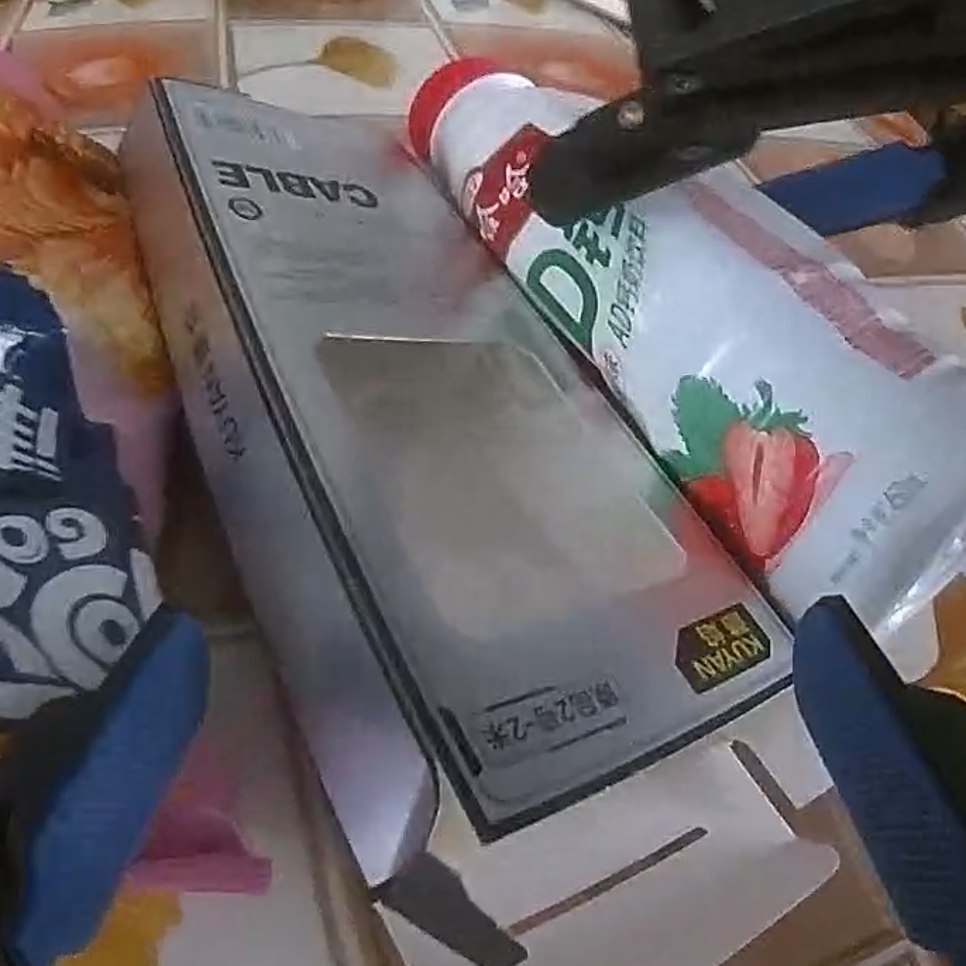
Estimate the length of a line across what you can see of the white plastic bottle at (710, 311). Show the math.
Physical span: about 5.5 cm
Edge pixels: (610, 393), (810, 231)
Span in pixels = sqrt((810 - 610)^2 + (393 - 231)^2) = 257 px
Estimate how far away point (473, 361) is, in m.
0.174
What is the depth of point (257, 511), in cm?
13.7
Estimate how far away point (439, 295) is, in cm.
18.6
